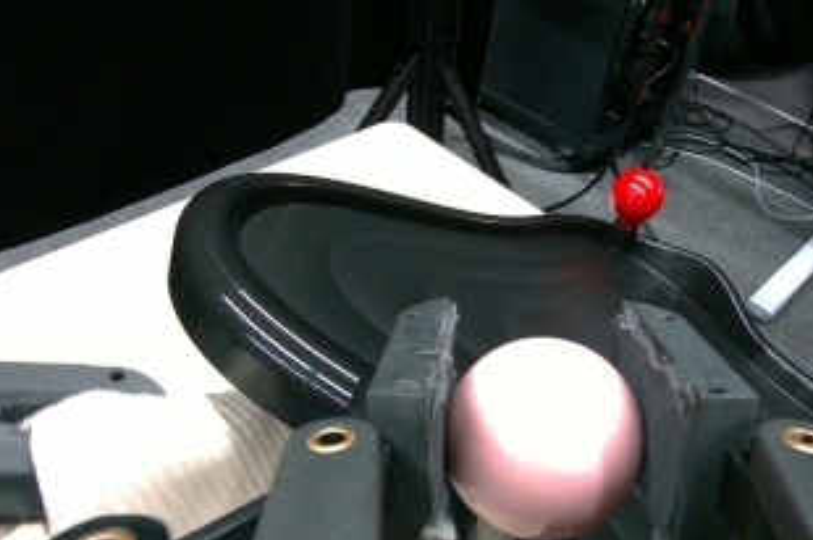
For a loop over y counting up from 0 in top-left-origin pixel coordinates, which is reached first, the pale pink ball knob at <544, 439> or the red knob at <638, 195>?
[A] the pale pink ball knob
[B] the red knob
B
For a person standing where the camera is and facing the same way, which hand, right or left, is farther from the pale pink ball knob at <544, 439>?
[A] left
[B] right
A
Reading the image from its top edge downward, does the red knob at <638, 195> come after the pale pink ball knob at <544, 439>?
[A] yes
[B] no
B
